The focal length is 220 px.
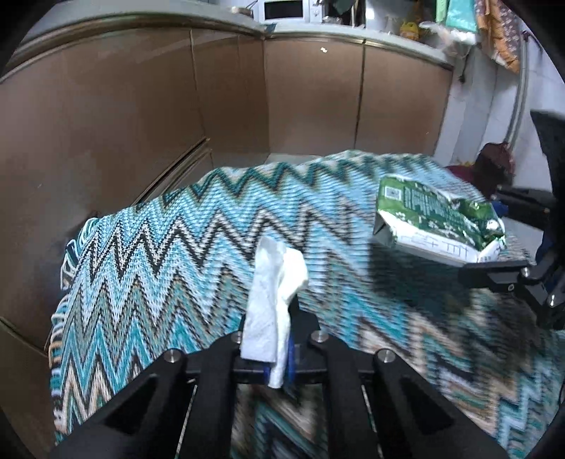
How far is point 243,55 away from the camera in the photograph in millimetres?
554

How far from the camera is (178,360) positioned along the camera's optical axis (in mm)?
63

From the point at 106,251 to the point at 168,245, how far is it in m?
0.083

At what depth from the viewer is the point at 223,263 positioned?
0.571ft

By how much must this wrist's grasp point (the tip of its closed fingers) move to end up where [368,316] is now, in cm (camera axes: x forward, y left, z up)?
(1.0, -6.5, -2.2)

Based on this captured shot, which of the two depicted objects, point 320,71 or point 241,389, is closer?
point 241,389

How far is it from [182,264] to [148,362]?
3.46 inches

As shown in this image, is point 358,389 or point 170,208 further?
point 170,208

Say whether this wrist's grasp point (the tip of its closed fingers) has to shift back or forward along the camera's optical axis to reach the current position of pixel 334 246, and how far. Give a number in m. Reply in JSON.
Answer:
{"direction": "forward", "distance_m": 0.055}

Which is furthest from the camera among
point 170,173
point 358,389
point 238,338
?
point 170,173

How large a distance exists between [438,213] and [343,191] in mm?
126

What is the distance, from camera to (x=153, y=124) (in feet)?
1.003

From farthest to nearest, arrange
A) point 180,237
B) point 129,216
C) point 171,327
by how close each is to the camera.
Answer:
point 129,216, point 180,237, point 171,327

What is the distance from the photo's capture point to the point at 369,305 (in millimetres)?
147

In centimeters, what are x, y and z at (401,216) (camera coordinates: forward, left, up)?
(12.3, -7.8, 1.3)

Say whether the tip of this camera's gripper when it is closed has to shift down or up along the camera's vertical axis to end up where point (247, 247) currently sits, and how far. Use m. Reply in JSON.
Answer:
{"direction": "up", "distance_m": 0.026}

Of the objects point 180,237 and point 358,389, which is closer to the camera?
point 358,389

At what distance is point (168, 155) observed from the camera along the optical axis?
1.228ft

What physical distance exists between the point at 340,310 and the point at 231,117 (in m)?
0.671

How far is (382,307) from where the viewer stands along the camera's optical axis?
0.144 metres

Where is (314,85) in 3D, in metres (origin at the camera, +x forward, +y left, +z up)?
(0.815, -0.161, 0.702)

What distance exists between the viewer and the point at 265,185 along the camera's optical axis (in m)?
0.245

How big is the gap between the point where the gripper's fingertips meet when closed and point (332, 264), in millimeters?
61

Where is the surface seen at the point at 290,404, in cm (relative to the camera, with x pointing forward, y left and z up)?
(10.2, -0.6, -10.0)

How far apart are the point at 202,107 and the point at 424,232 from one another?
53.5cm

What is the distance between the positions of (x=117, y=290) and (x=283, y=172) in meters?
0.223

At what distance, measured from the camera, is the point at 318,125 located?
3.163ft
